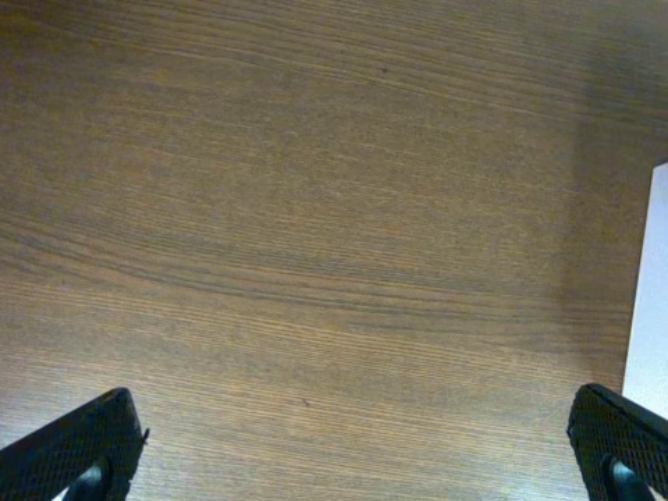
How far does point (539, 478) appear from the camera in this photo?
305 millimetres

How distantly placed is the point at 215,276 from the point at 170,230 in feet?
0.15

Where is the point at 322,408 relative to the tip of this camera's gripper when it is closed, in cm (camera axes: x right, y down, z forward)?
(-1.3, 7.5, 21.7)

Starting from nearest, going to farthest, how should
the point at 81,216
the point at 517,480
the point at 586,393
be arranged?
1. the point at 586,393
2. the point at 517,480
3. the point at 81,216

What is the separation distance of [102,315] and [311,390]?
0.15 meters

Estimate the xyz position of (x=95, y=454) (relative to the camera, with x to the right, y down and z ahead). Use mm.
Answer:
(-42, 36, 83)

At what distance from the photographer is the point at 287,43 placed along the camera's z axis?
13.09 inches

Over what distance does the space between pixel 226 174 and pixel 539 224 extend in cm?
22.8

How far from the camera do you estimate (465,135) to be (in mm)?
325

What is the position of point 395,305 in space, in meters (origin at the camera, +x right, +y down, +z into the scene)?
(0.044, 0.039, 0.316)

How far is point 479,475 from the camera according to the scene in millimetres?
306

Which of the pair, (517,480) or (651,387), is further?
(517,480)

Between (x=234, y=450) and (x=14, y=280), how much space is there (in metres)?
0.19

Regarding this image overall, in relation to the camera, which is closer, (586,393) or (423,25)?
(586,393)

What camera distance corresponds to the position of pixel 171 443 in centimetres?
31.3

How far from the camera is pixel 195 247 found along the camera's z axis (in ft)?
1.06

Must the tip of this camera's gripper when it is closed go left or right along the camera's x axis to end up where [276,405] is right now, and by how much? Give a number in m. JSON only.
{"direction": "left", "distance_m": 0.044}

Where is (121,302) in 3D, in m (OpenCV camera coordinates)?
(-0.146, 0.036, 0.321)

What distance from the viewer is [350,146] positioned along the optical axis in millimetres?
326

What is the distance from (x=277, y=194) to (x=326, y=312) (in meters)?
0.09

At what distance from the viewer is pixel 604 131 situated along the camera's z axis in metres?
0.32

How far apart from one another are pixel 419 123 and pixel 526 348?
0.587 ft

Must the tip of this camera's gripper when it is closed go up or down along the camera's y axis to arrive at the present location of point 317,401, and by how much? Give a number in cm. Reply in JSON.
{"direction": "down", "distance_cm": 7.0}

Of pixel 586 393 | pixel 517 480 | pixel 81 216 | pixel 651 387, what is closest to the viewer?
pixel 586 393

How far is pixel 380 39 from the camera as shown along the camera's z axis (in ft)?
1.09

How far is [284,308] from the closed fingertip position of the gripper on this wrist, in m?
0.23
